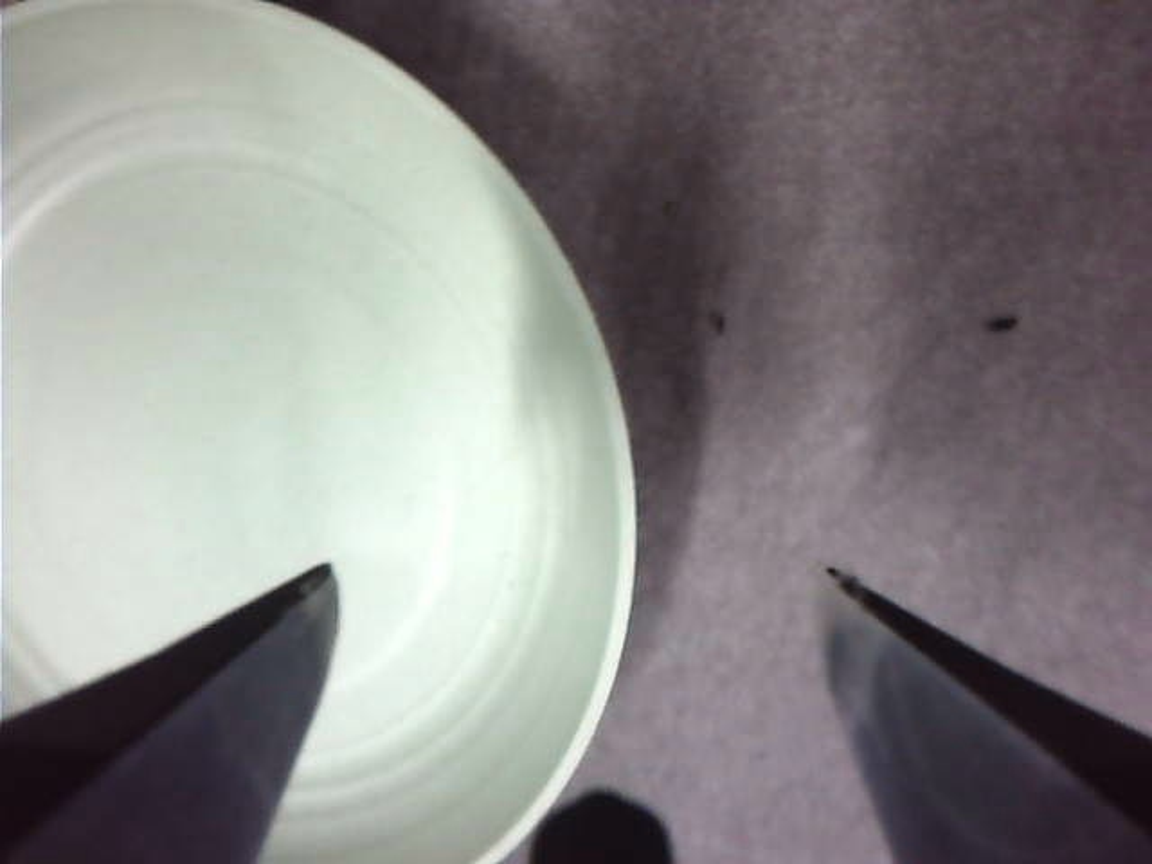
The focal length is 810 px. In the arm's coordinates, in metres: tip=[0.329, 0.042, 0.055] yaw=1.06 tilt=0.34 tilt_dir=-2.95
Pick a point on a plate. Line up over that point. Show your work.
Plate: at (301, 341)
Where the gripper would land: (625, 536)
Gap right in the image ≈ -0.077 m
Gap up in the image ≈ 0.038 m
Image right, in the arm's axes = (cos(yaw), sin(yaw)) = (cos(1.06), sin(1.06)) = (0.489, 0.872)
Image up, in the arm's axes = (-sin(yaw), cos(yaw)) = (-0.872, 0.489)
Move = gap right × image right + gap up × image up = -0.077 × (0.489, 0.872) + 0.038 × (-0.872, 0.489) = (-0.071, -0.049) m
New position = tip + move = (0.329, 0.042) + (-0.071, -0.049) = (0.258, -0.007) m
Distance to move = √((-0.071)² + (-0.049)²) = 0.086 m
Lined up already (within 0.02 m)? 0.086 ≥ 0.02, so no
